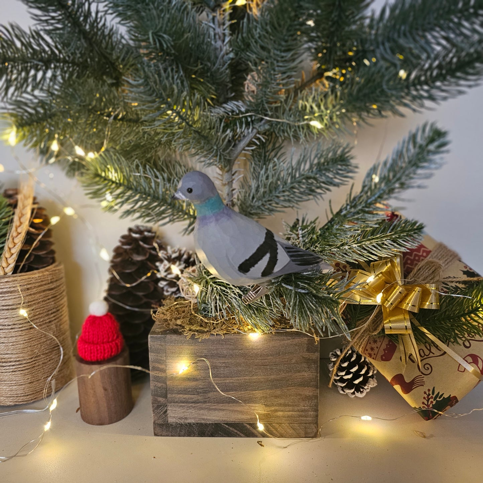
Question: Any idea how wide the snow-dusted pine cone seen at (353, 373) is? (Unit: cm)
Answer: 3.1 cm.

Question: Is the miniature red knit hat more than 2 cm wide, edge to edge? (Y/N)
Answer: Y.

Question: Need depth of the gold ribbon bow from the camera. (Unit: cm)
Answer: 38.9 cm.

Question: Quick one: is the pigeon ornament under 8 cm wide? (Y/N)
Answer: Y.

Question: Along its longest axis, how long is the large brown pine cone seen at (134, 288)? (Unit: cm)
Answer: 12.8 cm.

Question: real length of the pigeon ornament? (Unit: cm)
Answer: 10.5 cm.

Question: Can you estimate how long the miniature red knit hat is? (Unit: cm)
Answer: 4.5 cm.

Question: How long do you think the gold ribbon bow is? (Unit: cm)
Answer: 8.4 cm.

